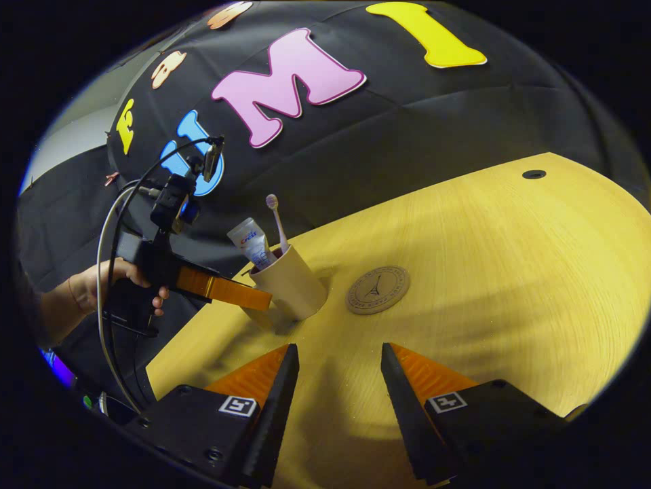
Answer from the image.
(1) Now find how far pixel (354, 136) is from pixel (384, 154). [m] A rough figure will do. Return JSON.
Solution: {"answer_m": 0.09}
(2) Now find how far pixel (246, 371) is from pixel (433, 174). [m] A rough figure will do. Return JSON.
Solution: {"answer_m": 0.55}
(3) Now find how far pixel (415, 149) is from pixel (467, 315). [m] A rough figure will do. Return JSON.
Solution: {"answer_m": 0.44}
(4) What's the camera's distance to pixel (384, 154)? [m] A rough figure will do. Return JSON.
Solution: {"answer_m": 0.47}
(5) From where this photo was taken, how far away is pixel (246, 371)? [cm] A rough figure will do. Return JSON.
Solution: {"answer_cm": 10}
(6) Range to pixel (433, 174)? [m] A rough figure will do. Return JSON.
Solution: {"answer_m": 0.46}
